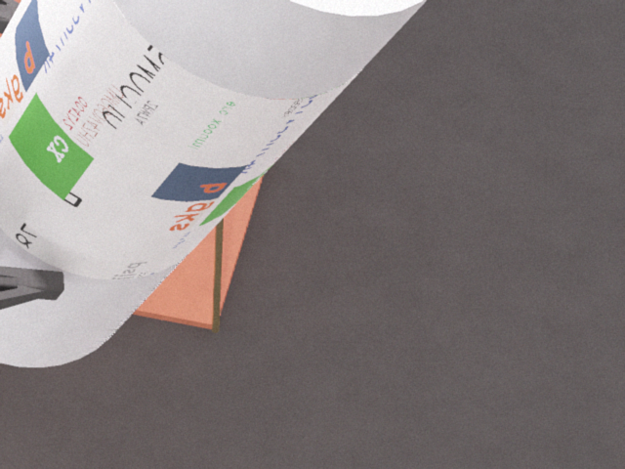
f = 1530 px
1. I need the actual distance from the surface at (240,190) to the surface at (524,192), not the on-screen one. A rough figure will do.
approx. 160 cm
2. Quick check: how far is the surface at (98,361) from the surface at (9,5)? A rough figure will do.
approx. 130 cm
3. At what distance from the camera does the surface at (615,171) appear? A rough figure will do.
approx. 206 cm
